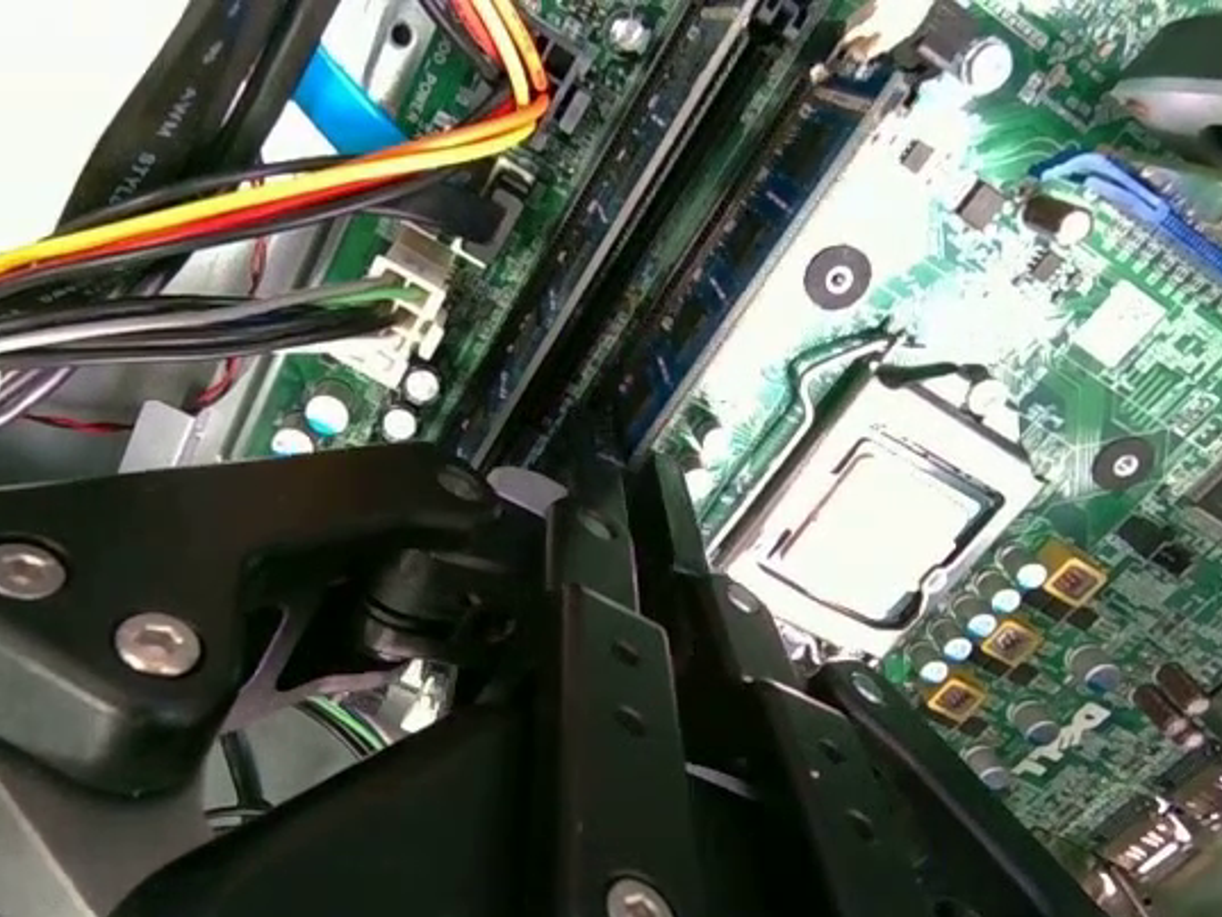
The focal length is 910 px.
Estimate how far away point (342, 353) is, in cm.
13.8
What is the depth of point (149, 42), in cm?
15.7
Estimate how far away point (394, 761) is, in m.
0.08
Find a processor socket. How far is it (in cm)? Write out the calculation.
Location: (872, 517)
Edges: (795, 626), (958, 410)
Size in pixels = √((958 − 795)² + (626 − 410)²) = 271 px
True size ≈ 5.5 cm
Distance from the camera = focal length × true size / size in pixels = 910 × 5.5 / 271 = 18.5 cm
